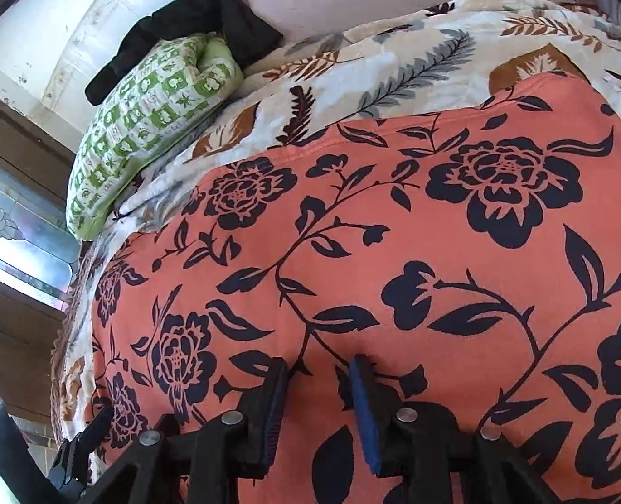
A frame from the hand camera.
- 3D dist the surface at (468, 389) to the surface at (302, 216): 12.3 cm.
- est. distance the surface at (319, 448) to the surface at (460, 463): 6.0 cm.
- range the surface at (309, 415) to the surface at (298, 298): 5.5 cm.
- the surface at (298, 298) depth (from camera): 13.3 cm.
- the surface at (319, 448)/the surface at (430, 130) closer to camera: The surface at (319, 448).
